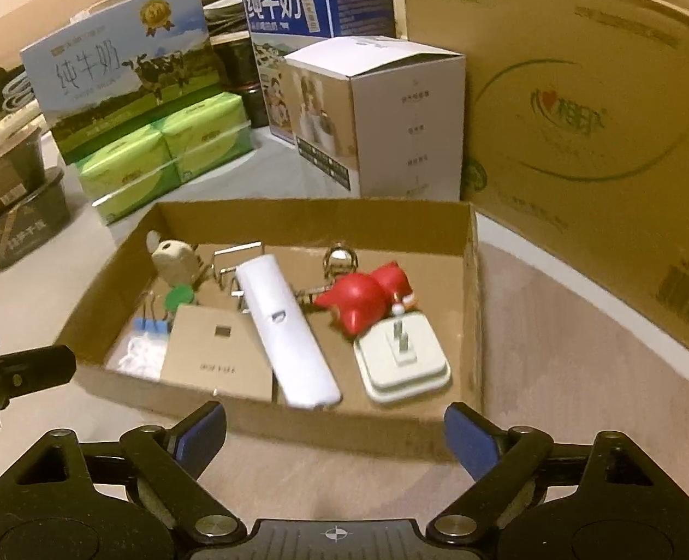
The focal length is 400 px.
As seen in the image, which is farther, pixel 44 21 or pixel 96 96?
pixel 44 21

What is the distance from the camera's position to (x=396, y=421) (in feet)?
0.699

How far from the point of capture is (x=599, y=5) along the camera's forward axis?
0.205 m

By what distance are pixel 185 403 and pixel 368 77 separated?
0.280 meters

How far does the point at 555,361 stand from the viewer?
0.971 ft

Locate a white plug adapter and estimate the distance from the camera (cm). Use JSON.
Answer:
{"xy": [402, 364], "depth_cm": 27.8}

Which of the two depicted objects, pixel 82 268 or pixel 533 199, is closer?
pixel 533 199

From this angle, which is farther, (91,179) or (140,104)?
(140,104)

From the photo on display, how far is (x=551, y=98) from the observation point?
291 millimetres

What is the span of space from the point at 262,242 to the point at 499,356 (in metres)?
0.263

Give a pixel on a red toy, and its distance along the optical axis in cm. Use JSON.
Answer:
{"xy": [364, 296], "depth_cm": 30.1}

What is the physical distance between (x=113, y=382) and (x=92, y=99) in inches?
16.78

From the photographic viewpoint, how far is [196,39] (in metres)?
0.502

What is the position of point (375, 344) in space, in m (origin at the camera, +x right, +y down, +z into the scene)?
(0.023, 0.047, 0.294)

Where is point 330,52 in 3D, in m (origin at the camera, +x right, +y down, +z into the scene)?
(-0.013, -0.218, 0.347)

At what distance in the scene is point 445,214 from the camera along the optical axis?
0.359 meters

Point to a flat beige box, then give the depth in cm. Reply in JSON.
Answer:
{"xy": [217, 353], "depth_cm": 30.4}

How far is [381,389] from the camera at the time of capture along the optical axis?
10.81 inches

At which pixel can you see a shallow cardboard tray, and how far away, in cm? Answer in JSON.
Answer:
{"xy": [473, 315], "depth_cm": 27.0}

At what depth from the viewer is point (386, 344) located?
0.293 m

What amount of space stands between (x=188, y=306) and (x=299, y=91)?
0.743ft
